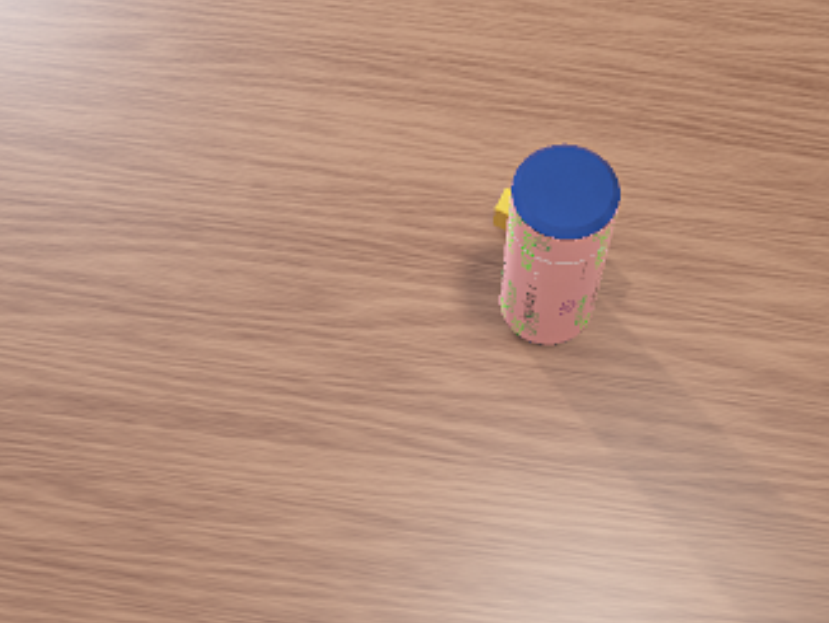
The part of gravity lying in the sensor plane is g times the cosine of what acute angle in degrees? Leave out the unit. 65
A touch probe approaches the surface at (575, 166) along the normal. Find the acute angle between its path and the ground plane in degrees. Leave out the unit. 89
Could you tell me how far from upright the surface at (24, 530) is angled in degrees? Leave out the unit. 90
